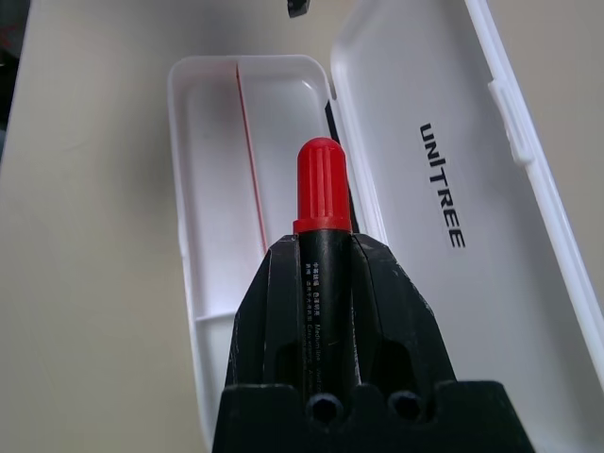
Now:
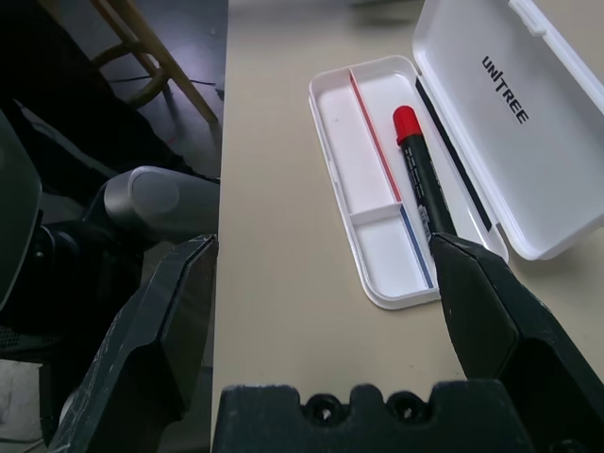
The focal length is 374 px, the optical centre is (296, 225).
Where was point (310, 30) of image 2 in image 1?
out of view
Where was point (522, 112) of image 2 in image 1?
[458, 233]
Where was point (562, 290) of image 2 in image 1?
hidden
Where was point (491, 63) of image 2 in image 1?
[432, 138]
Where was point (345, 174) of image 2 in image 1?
[204, 238]
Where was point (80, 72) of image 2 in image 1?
out of view
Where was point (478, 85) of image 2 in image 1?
[410, 160]
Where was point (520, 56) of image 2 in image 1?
[478, 157]
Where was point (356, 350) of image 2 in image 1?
out of view
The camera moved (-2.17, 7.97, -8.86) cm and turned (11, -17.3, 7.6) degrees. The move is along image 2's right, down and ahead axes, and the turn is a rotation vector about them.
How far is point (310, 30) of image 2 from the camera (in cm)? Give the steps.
In image 1: out of view, so can't triangulate
Estimated depth ≈ 35.3 cm
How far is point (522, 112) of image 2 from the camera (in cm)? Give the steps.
In image 1: (458, 233)
Lens distortion: small
With the camera's turn undone = (458, 233) rotated by (-11, 17.3, -7.6) degrees = (628, 280)
Parallax in y = 280 - 112 = 168 px
Pixels from centre = 280 - 225 = 55 px
Depth = (focal length × move down - pixels from centre × move ahead) / parallax = (374 × 7.97 - 55 × (-8.86)) / 168 = (2980.78 - (-487.3)) / 168 = 3468.08 / 168 = 20.6 cm
